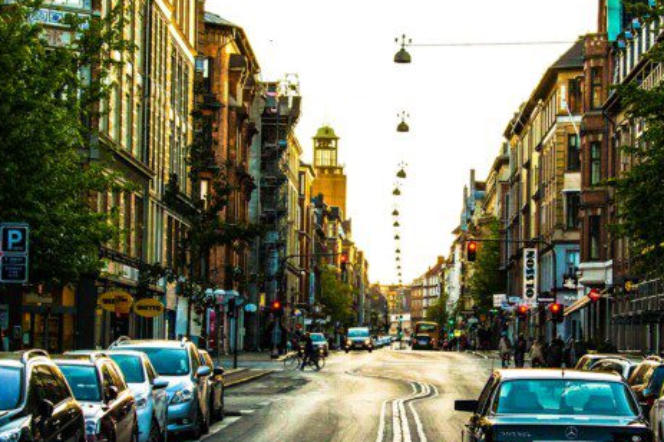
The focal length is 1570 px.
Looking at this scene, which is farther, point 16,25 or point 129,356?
point 16,25

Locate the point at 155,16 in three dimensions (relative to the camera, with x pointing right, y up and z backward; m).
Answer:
(-7.38, 8.56, -66.78)

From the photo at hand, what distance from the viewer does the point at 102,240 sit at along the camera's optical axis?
39.6m

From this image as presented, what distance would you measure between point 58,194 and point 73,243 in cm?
143

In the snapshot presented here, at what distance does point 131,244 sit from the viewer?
62.6 meters

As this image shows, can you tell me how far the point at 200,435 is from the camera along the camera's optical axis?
28.3 meters

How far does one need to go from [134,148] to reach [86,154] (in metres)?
10.5

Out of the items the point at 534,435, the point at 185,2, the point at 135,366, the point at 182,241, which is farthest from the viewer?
the point at 185,2

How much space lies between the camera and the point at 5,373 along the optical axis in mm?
16107

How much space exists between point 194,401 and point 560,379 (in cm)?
1261

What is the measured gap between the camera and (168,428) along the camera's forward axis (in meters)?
26.4

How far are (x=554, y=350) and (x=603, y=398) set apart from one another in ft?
145

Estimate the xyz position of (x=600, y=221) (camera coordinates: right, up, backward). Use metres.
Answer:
(13.07, -0.02, -76.15)

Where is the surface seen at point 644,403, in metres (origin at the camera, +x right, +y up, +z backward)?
(5.13, -3.00, -25.48)

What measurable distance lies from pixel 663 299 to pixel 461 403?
44927 millimetres

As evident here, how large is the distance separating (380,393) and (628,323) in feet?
60.4

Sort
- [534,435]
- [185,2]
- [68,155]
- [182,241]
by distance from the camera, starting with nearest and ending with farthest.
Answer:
[534,435], [68,155], [182,241], [185,2]

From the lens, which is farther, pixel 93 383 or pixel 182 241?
pixel 182 241

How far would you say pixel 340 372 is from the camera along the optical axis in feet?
225

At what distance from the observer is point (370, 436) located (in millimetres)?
27866

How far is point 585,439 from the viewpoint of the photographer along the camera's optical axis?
14695 millimetres

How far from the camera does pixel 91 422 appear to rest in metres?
18.3

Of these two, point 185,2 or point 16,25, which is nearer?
point 16,25
